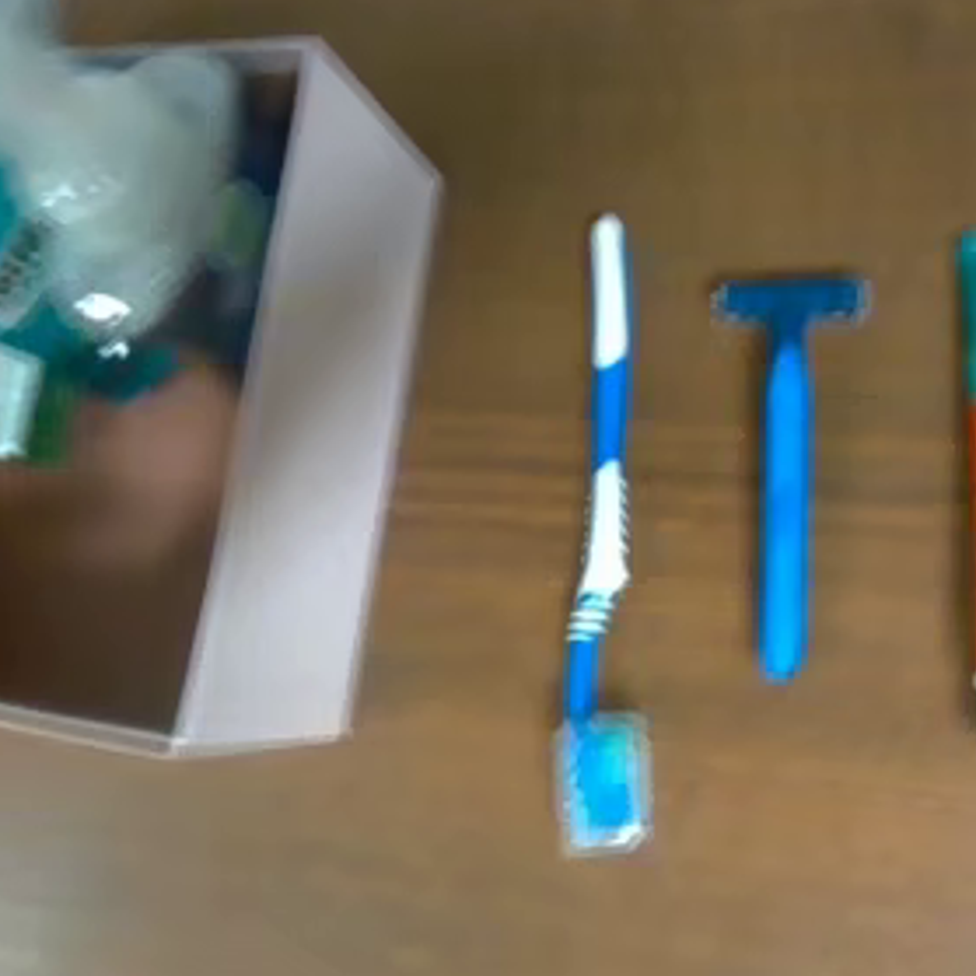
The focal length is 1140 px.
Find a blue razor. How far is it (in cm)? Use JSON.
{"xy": [785, 299], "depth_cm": 33.9}
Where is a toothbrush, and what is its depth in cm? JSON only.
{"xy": [606, 736], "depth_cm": 32.7}
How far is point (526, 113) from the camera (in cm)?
38.9
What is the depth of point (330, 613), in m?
0.347
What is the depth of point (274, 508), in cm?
30.8
